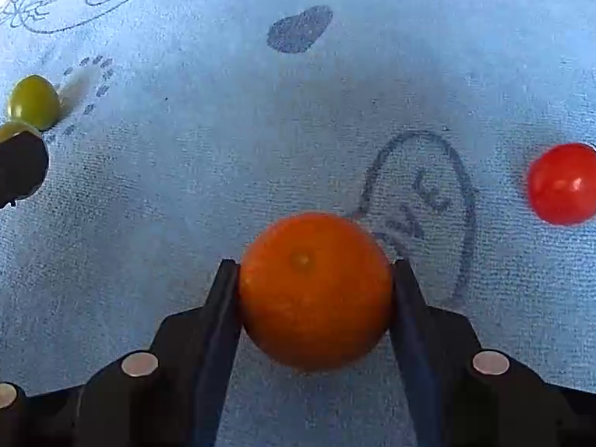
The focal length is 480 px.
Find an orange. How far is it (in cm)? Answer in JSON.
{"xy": [314, 278], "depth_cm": 10.2}
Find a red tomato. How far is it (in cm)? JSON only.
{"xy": [569, 180], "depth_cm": 12.8}
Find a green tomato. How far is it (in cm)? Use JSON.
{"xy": [33, 103], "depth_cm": 21.7}
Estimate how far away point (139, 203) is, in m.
0.184
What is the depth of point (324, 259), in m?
0.105
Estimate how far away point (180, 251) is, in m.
0.166
